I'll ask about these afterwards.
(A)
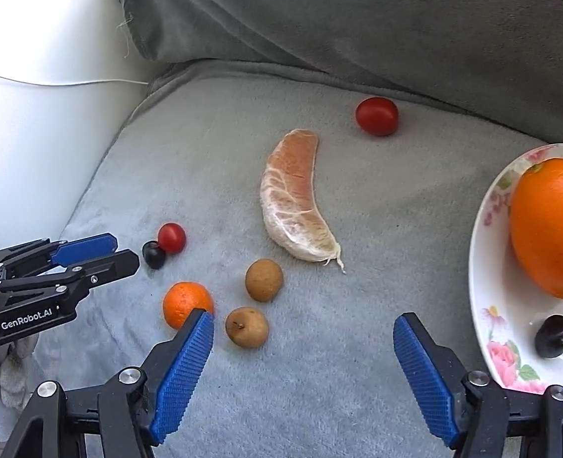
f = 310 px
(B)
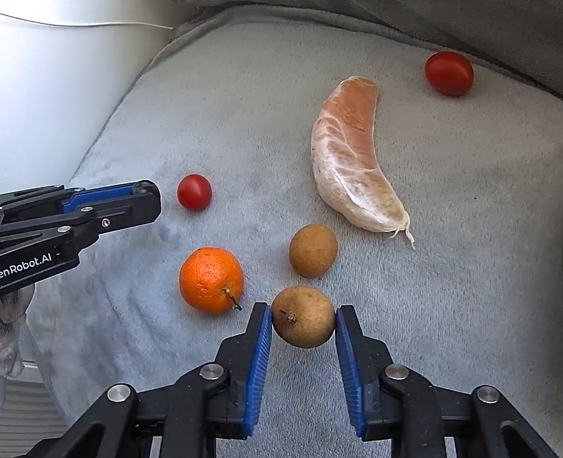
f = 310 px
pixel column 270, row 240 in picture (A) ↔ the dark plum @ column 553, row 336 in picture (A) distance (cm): 19.4
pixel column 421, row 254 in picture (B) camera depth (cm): 14.5
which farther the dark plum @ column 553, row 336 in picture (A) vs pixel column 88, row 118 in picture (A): pixel column 88, row 118 in picture (A)
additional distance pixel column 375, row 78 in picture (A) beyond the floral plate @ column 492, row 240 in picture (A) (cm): 9.3
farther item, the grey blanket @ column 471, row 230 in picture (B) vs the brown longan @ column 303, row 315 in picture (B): grey blanket
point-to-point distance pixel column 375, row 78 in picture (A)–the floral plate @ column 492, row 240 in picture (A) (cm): 16.9
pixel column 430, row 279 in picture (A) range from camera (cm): 16.7
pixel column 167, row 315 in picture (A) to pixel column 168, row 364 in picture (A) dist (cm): 12.3
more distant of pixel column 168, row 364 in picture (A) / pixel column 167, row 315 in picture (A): pixel column 167, row 315 in picture (A)
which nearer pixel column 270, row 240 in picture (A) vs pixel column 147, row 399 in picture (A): pixel column 147, row 399 in picture (A)
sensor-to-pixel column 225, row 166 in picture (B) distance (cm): 21.5
